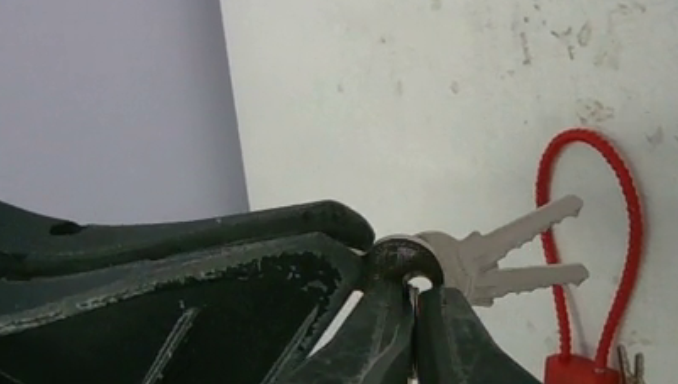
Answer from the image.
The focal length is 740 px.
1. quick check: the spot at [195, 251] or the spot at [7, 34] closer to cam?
The spot at [195, 251].
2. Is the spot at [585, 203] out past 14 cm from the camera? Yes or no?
Yes.
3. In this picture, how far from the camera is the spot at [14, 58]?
Approx. 67.6 cm.
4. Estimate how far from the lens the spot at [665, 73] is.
Approx. 26.7 cm.
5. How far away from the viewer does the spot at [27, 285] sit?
Approx. 16.5 cm.
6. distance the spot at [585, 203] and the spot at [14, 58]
Approx. 54.3 cm.
